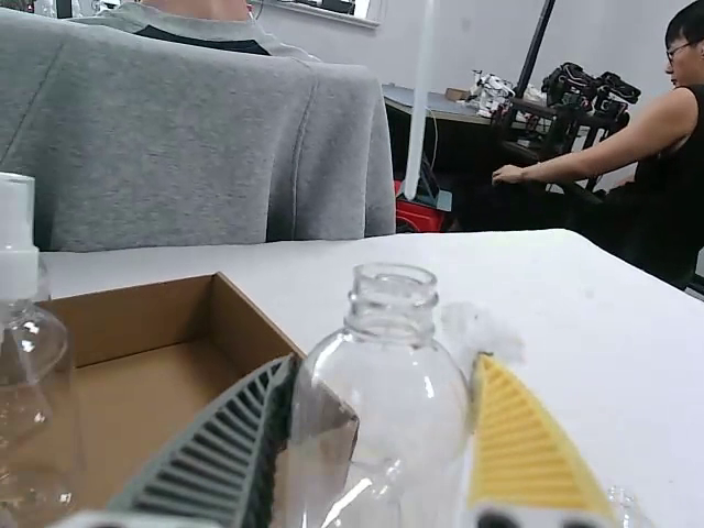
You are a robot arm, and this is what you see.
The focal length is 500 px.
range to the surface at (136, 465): 250 millimeters
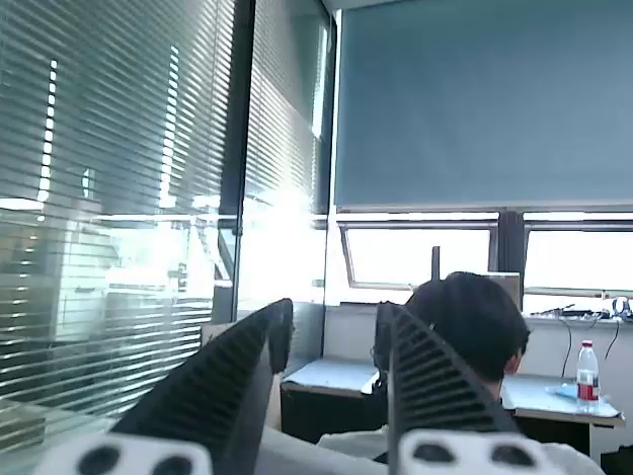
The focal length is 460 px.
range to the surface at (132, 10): 1031 millimeters
